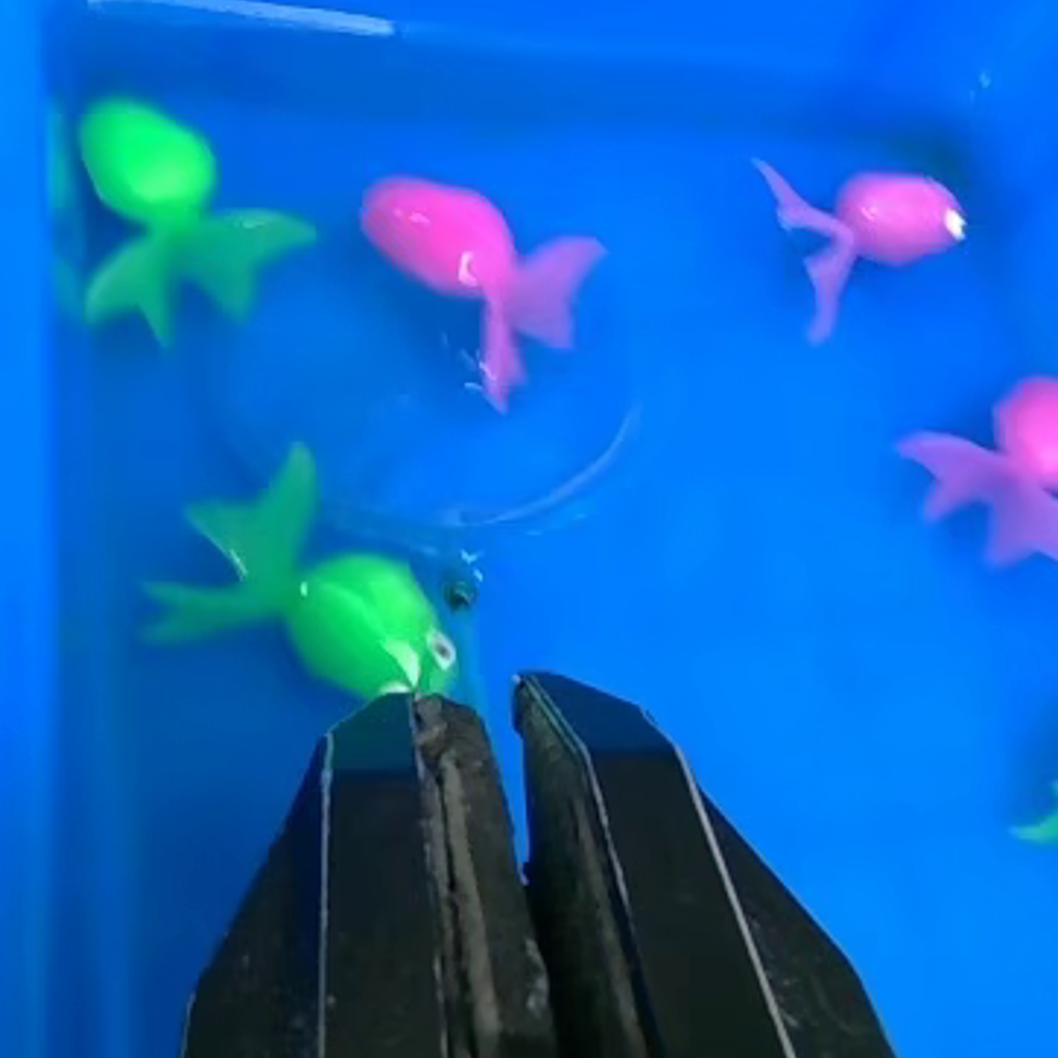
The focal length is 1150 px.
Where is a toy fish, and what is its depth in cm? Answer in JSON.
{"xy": [147, 162], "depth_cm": 15.4}
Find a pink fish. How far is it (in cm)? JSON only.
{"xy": [445, 235], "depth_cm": 16.4}
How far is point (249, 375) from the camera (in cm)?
15.8
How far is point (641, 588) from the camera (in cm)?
16.6
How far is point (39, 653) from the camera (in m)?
0.084
